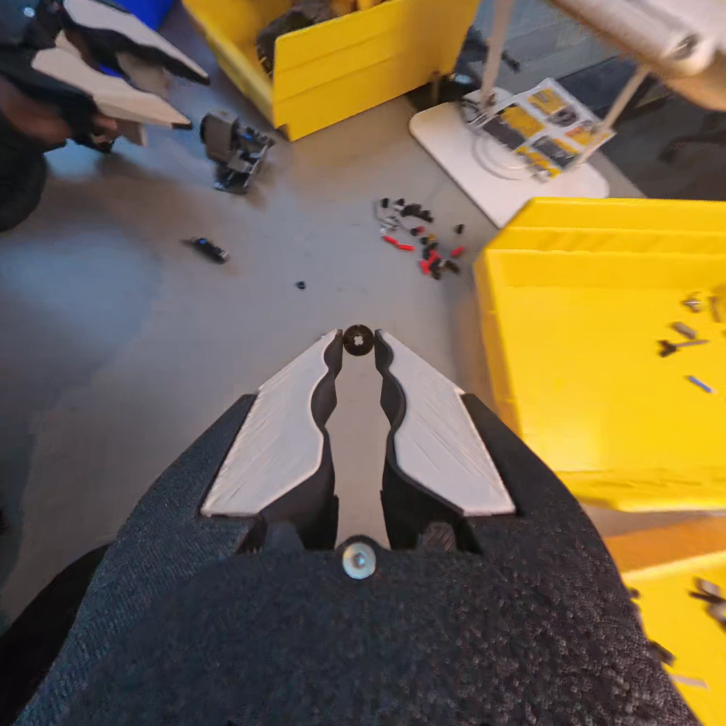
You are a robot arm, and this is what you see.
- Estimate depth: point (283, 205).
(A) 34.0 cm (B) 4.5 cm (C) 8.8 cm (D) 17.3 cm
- A
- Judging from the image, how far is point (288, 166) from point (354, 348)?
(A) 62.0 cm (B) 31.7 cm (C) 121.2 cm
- B
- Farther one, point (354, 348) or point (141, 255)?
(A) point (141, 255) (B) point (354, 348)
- A
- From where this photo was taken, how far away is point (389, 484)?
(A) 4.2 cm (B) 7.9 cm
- B
